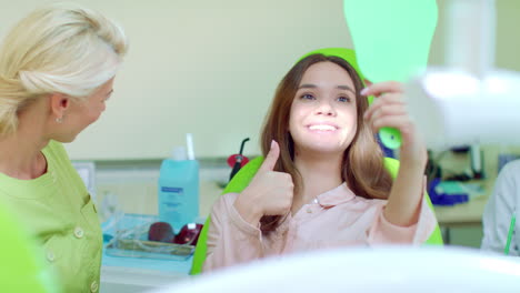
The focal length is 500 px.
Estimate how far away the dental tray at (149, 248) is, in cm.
143.7
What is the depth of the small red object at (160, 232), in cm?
147.5
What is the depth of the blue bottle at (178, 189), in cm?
163.0
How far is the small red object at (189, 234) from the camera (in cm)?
147.4
